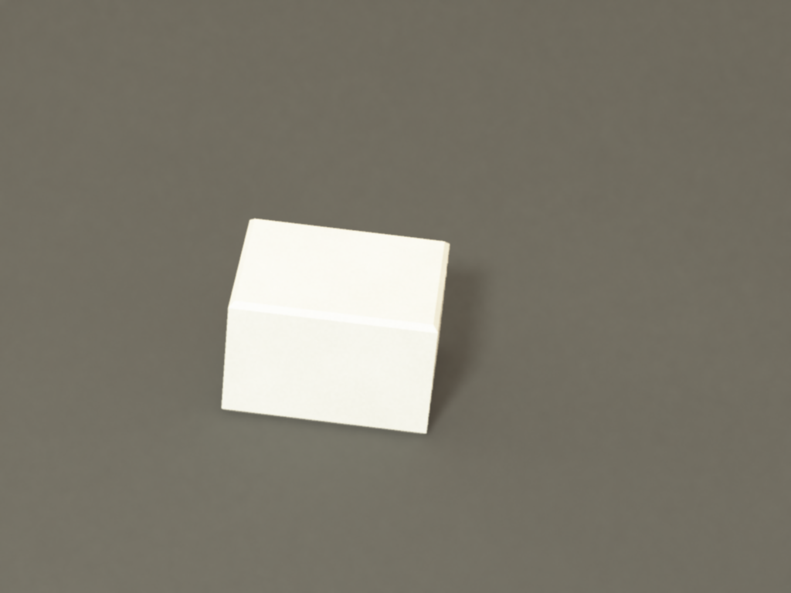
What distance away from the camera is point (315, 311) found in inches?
25.37

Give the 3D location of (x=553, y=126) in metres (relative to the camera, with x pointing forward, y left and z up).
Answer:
(0.780, -0.042, 0.045)

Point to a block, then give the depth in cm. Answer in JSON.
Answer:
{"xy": [334, 326], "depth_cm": 64.5}

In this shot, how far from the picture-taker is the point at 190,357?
26.66 inches

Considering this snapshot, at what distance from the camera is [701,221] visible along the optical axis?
746mm

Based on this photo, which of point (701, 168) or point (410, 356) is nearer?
point (410, 356)

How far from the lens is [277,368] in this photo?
2.140ft

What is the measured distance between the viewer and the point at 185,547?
619mm

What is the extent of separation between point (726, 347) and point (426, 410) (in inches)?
3.35

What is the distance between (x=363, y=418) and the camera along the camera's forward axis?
2.157ft

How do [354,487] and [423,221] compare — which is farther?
[423,221]

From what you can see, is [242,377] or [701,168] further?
[701,168]

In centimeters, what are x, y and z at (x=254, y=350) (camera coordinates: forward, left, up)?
(65.0, 3.1, -1.2)

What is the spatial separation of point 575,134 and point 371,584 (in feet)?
0.655

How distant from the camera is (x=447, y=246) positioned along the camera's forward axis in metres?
0.672

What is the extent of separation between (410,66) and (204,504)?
0.205 metres

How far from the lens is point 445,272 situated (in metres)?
0.664
